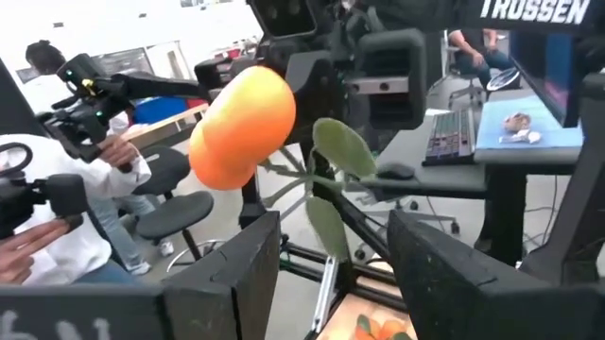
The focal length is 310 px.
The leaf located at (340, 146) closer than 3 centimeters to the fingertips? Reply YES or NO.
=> NO
